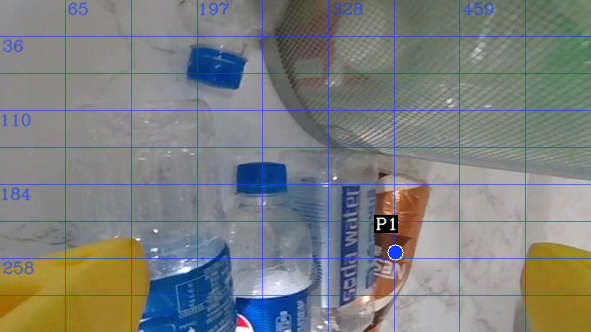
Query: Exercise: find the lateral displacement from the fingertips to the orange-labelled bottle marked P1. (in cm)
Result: right 4.4 cm
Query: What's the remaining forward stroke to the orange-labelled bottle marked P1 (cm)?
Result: 16.4 cm
